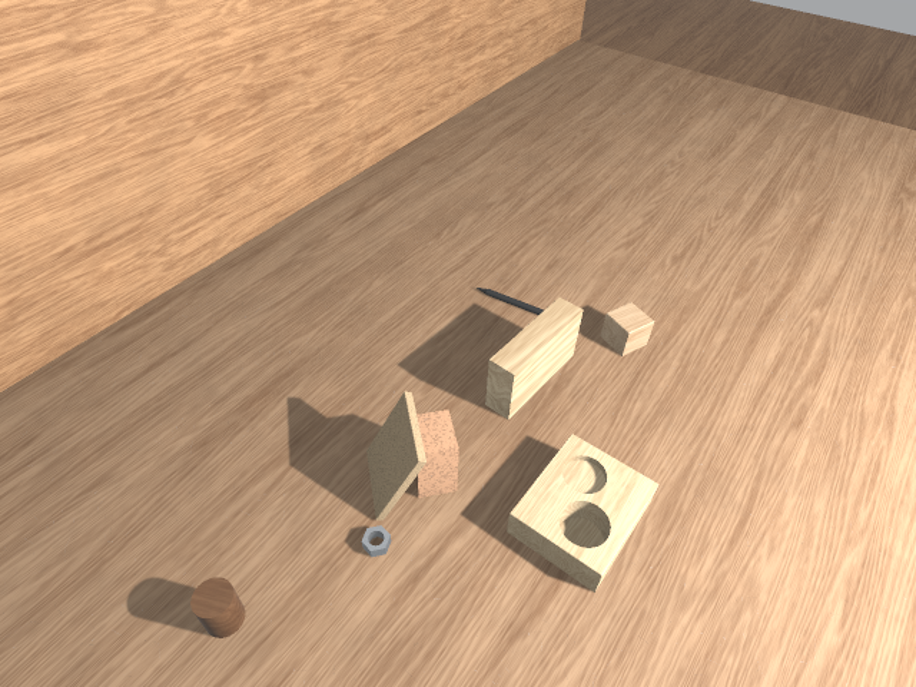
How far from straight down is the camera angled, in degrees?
44 degrees

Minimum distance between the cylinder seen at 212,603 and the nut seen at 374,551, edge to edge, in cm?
12.3 cm

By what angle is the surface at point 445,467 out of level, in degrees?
90 degrees

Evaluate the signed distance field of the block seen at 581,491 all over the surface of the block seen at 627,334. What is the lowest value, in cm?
18.1 cm

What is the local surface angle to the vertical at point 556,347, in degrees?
1 degree

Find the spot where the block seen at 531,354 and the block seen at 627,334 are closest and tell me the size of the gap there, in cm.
5.5 cm

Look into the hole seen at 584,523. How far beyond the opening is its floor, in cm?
3.4 cm

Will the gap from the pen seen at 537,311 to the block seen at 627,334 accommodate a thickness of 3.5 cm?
yes

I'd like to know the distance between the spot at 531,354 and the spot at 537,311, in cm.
17.4 cm

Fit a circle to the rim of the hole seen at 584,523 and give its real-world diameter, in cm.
5.1 cm

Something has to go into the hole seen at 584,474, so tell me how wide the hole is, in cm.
4.7 cm

